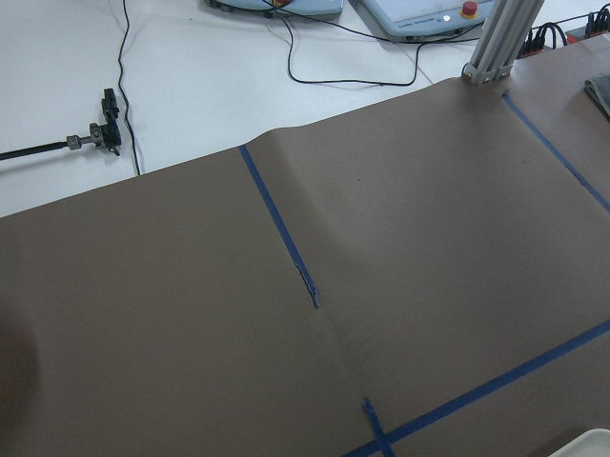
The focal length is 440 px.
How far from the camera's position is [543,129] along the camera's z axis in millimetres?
589

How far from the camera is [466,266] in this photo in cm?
47.5

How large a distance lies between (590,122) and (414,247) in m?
0.342

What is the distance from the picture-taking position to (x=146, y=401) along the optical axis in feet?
1.245

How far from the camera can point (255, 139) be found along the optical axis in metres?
0.540

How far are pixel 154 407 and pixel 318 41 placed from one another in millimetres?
612

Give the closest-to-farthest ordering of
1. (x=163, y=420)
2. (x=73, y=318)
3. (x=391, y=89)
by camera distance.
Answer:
(x=163, y=420)
(x=73, y=318)
(x=391, y=89)

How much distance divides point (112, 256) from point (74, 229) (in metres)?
0.052

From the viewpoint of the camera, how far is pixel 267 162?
0.521m

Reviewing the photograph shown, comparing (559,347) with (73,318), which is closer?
(73,318)

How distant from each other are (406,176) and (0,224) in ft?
1.442

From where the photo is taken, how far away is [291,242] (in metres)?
0.470

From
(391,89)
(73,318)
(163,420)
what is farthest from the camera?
(391,89)

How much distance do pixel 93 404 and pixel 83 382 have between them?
0.022 m

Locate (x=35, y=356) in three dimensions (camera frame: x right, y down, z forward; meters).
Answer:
(-0.237, 0.111, 0.389)

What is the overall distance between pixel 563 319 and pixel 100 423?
448 millimetres

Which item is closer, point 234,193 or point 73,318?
point 73,318

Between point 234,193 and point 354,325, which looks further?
point 234,193

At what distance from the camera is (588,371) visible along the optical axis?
1.400 feet

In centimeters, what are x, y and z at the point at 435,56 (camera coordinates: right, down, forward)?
(20.4, -27.5, 69.6)

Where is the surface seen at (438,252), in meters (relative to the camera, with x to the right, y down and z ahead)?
(0.145, 0.024, 0.482)

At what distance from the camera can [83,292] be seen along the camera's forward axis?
1.375 ft

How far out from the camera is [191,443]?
0.367 m
